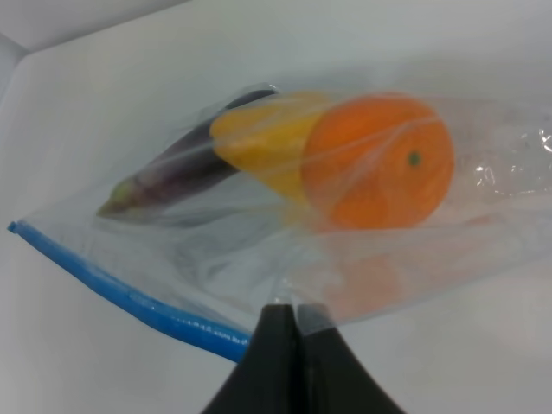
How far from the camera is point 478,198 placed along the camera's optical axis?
0.29 meters

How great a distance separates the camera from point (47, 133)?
2.019ft

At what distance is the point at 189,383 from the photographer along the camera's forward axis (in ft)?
1.20

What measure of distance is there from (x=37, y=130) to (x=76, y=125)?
81 mm

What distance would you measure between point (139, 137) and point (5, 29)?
336mm

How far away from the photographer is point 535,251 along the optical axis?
262 mm

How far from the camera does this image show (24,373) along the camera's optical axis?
48.5cm

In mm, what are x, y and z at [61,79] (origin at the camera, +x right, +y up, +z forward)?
(-257, 152, 639)

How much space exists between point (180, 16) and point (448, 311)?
1.318ft

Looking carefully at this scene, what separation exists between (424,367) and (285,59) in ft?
0.84

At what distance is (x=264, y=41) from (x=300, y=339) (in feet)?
1.23

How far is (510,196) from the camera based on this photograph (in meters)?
0.28

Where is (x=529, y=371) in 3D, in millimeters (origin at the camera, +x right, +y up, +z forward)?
(114, -74, 239)

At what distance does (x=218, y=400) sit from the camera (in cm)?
8.0

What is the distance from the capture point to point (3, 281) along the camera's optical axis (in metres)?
0.56

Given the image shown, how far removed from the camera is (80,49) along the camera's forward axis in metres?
0.64

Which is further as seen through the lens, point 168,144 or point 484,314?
point 168,144

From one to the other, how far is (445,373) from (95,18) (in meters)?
0.55

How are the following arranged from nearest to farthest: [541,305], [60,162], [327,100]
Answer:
[541,305] < [327,100] < [60,162]

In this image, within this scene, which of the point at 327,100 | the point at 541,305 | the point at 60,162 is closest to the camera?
the point at 541,305

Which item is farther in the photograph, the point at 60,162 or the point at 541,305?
the point at 60,162

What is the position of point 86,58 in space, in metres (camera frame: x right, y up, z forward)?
(-0.220, 0.173, 0.619)
